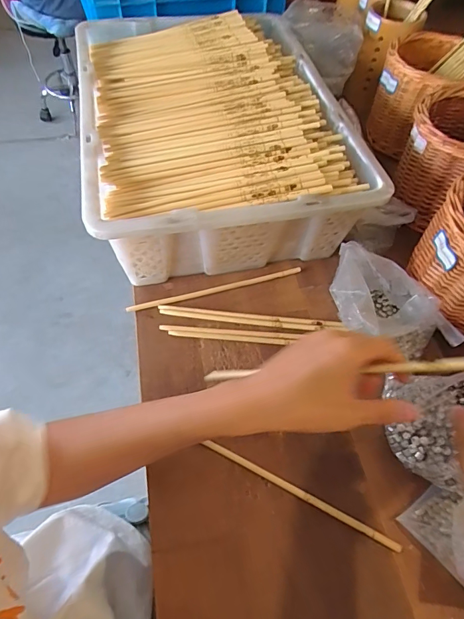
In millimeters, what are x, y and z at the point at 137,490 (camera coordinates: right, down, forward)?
(-149, 284, 630)

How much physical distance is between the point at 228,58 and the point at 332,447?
1.828ft

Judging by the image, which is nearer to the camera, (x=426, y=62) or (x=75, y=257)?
(x=426, y=62)

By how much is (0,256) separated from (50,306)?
0.386 metres

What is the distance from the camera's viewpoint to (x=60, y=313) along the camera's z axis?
142.1 cm

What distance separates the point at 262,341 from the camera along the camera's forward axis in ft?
1.652

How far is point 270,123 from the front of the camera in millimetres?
504

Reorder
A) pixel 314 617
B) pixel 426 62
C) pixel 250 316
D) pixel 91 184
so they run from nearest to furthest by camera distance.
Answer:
pixel 314 617, pixel 91 184, pixel 250 316, pixel 426 62

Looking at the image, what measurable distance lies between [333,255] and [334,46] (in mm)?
410

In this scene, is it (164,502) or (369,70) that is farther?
(369,70)

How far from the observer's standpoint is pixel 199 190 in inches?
18.10

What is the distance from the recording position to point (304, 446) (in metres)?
0.434

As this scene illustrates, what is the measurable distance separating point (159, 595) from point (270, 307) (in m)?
0.333

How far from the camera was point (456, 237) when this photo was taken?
0.432 metres

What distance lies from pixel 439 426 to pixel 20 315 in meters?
1.388

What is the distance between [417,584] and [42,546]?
402 mm

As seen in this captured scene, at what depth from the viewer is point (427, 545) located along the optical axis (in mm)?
394

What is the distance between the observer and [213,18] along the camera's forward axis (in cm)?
65.9

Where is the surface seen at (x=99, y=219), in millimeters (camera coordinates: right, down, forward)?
(-138, -94, 408)

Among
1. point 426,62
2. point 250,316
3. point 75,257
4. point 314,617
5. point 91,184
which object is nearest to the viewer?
point 314,617

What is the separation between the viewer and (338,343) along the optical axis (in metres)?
0.322

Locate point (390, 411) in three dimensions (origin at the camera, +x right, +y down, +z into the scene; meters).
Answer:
(0.125, 0.080, 0.318)

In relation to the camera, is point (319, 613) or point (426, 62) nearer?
point (319, 613)
